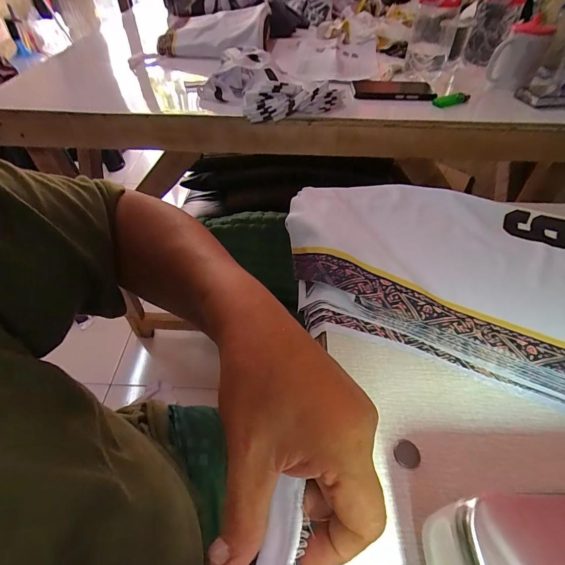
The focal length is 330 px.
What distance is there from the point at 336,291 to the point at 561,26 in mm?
826

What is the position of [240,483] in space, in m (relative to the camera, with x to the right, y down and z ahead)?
(-0.021, 0.100, 0.163)

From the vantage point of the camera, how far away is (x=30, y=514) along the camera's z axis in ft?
0.586

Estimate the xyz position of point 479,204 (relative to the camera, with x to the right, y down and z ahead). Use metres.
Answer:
(0.294, -0.117, 0.490)

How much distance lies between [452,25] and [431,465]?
2.710 ft

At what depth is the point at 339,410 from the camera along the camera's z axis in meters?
0.159

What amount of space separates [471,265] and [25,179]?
0.475 meters

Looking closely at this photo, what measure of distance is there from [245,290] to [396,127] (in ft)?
1.775

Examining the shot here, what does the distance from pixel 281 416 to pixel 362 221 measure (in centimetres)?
35.2

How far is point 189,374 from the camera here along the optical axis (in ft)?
3.938

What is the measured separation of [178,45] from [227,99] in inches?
12.72

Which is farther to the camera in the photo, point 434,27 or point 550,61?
point 550,61

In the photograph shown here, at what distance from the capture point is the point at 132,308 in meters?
1.165

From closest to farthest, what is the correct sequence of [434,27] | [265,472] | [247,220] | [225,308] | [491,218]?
[265,472]
[225,308]
[491,218]
[434,27]
[247,220]

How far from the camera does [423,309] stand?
1.196 ft

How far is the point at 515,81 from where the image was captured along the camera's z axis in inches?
27.35

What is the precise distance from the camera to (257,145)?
64.8 cm

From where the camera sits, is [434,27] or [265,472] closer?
[265,472]

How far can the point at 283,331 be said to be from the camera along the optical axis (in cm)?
18.4

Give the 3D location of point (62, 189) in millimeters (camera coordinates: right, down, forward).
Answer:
(-169, -72, 253)

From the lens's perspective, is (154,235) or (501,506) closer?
(501,506)

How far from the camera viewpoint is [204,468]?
1.361 ft

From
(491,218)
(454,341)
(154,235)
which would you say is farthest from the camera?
(491,218)
